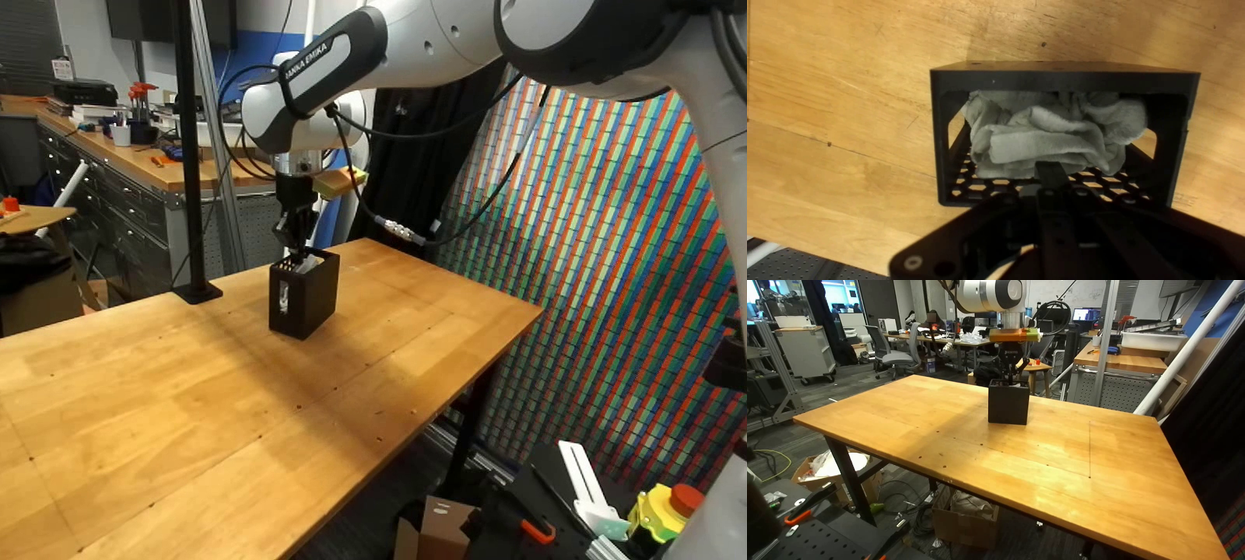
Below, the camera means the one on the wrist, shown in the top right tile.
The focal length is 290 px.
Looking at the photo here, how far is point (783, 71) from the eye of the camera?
281 mm

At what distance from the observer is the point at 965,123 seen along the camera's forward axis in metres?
0.263

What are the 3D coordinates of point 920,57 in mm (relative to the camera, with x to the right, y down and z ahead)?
(-73, -80, 271)

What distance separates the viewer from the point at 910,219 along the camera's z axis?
0.327 metres

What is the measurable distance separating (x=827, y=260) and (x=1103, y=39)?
3.091ft

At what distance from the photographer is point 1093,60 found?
0.265 metres

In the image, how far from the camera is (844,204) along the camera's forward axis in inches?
12.77

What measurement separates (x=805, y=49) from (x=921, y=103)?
0.119 m

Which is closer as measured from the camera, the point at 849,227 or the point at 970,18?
the point at 970,18

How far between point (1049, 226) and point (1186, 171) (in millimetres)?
268

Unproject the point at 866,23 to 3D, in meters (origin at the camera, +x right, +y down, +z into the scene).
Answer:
(-0.121, -0.110, 0.264)

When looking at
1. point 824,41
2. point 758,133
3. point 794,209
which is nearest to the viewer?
point 824,41

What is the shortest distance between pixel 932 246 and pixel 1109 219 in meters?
0.061

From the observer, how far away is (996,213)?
11.0 centimetres

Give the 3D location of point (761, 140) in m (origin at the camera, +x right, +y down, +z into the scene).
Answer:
(-0.251, -0.002, 0.304)

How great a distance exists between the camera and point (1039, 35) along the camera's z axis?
26.0 centimetres

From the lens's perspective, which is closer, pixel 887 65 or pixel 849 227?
pixel 887 65

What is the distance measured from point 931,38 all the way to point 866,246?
252 millimetres

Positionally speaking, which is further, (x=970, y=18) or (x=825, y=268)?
(x=825, y=268)

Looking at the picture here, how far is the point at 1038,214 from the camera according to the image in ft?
0.338

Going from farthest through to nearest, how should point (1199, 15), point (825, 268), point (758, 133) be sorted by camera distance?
point (825, 268) → point (758, 133) → point (1199, 15)

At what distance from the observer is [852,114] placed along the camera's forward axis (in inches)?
11.46

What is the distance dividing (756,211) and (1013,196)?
36.1cm
